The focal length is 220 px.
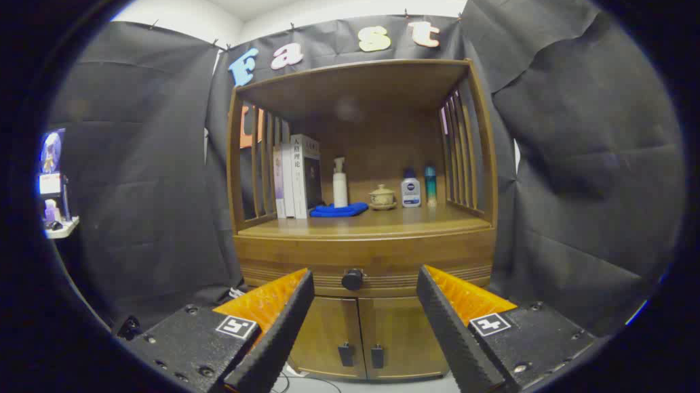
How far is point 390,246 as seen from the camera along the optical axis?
39.4 cm

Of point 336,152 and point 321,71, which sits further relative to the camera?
point 336,152

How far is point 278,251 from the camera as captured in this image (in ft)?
1.406

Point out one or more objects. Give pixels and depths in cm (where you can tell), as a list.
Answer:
- small shelf (57, 209)
- white pump bottle (340, 183): 73.4 cm
- slim teal bottle (431, 185): 71.0 cm
- small lidded cup (382, 196): 68.9 cm
- desk (366, 225)
- blue cloth (339, 212): 64.3 cm

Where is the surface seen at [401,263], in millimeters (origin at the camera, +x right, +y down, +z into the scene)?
(95, 149, 392)

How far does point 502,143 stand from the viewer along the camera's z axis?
0.882 meters

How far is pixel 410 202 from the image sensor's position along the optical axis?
0.706 m

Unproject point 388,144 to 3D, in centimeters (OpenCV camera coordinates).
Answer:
(13.8, -21.6, 76.8)

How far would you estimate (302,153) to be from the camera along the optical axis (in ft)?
2.090

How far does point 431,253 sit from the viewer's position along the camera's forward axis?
382 mm

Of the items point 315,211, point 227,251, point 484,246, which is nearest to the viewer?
point 484,246

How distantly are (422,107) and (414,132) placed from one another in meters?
0.115

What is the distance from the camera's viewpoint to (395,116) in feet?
2.496

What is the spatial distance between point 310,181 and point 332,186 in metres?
0.126

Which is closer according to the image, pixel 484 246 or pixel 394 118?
pixel 484 246

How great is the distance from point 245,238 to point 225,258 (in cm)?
108.0

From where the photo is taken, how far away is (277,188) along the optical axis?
2.122 feet

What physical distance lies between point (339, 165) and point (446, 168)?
37.3 centimetres
